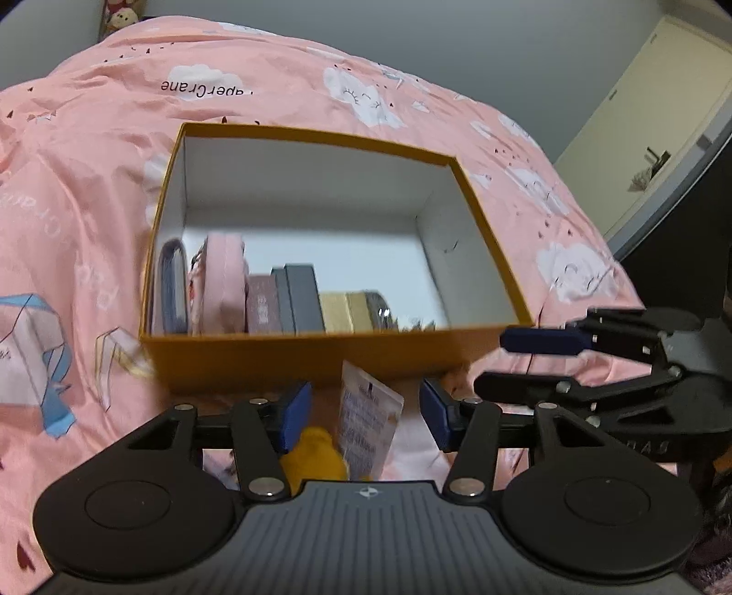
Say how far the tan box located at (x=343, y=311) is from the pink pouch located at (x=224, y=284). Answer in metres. Approximately 0.113 m
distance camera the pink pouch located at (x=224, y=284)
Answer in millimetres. Approximately 189 mm
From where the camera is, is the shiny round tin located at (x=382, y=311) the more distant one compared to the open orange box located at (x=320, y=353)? Yes
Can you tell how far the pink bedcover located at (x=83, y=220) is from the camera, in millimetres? Approximately 223 mm
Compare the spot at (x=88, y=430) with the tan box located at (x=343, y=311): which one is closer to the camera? The spot at (x=88, y=430)
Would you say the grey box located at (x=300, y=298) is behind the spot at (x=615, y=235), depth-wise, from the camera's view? No
